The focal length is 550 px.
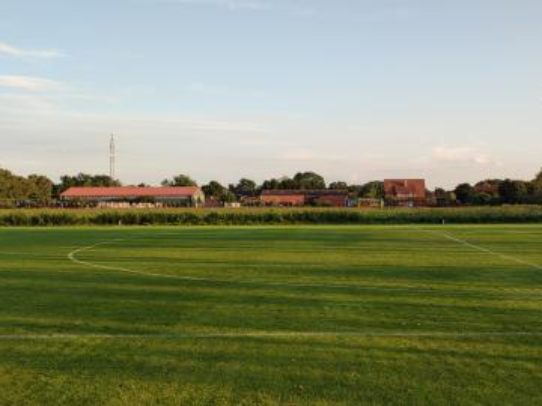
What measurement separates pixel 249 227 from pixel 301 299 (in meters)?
30.6

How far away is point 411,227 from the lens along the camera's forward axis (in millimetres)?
36940

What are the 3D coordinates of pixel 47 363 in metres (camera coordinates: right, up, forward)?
(-2.33, -1.68, 5.96)

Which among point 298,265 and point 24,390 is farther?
point 298,265

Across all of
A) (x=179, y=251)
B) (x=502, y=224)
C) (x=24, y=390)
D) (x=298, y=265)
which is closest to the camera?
(x=24, y=390)

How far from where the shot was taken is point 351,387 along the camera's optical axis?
4956 millimetres

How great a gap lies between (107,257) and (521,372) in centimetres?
1475

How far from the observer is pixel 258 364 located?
5730mm

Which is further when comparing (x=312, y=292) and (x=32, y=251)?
(x=32, y=251)

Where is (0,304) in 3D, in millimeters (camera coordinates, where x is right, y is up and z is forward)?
(-4539, -1715, 9641)

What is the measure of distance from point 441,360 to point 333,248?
48.0 ft

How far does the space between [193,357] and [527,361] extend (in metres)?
3.54

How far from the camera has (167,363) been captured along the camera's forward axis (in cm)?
587

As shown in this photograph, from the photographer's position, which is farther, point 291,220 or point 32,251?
point 291,220

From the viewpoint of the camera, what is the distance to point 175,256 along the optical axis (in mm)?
18009

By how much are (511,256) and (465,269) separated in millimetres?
4307

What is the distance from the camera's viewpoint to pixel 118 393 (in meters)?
4.97

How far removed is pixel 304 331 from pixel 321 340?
21.1 inches

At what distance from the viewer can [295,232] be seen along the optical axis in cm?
3228

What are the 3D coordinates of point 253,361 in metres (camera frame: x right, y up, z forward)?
(-0.18, -1.67, 5.84)

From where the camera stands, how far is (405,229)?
34.7 metres

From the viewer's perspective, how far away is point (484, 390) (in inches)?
188

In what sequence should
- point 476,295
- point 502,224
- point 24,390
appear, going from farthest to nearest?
point 502,224 → point 476,295 → point 24,390
